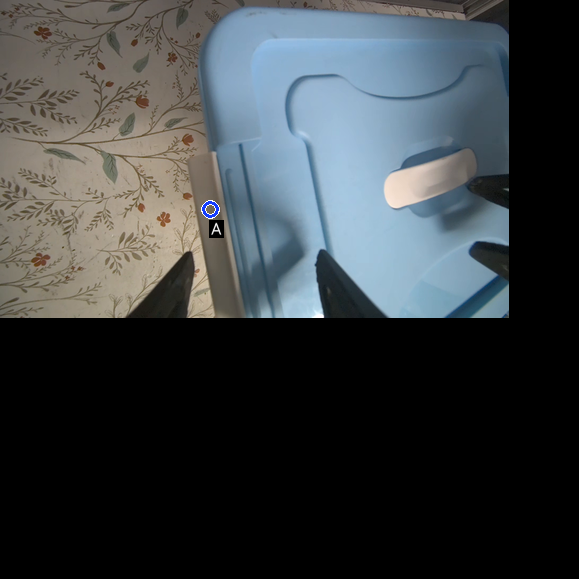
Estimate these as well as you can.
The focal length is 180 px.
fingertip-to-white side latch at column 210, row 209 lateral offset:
2 cm to the left
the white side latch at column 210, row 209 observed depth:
9 cm
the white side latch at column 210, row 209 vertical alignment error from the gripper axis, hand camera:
3 cm up
